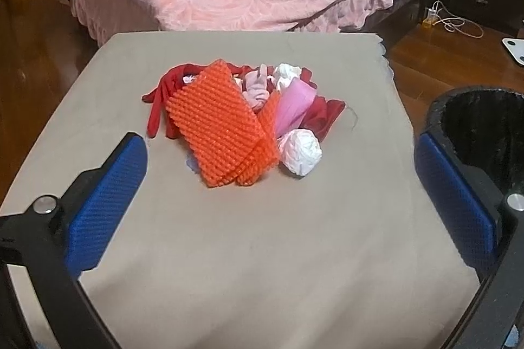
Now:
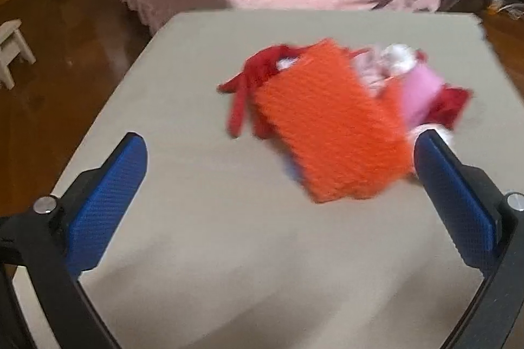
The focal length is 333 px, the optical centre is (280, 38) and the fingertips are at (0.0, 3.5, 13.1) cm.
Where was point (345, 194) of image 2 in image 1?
[229, 181]
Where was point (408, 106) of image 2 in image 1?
[281, 114]
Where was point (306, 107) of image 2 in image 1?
[201, 114]
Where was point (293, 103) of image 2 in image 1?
[191, 110]
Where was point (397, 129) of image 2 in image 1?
[262, 131]
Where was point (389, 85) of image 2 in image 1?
[270, 97]
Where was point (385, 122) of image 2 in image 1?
[254, 125]
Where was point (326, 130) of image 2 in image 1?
[213, 131]
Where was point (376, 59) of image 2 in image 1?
[263, 76]
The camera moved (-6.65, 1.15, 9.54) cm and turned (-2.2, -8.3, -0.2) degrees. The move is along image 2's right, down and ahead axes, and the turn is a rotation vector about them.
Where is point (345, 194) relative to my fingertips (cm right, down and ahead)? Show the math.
Match in image 1: (229, 181)
Lens distortion: too large to triangulate
Estimated depth ≈ 27.6 cm
Right of the camera ≈ 6.0 cm
Down from the camera ≈ 14.2 cm
Offset = (right, down, depth) - fingertips = (6.0, 14.2, 27.6) - (0.0, 3.5, 13.1) = (6.0, 10.7, 14.5) cm
Is that point where the fingertips would close? no
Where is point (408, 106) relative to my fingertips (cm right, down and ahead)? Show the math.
Match in image 1: (281, 114)
Lens distortion: too large to triangulate
Estimated depth ≈ 32.3 cm
Right of the camera ≈ 13.3 cm
Down from the camera ≈ 7.1 cm
Offset = (right, down, depth) - fingertips = (13.3, 7.1, 32.3) - (0.0, 3.5, 13.1) = (13.3, 3.6, 19.2) cm
Is that point where the fingertips would close? no
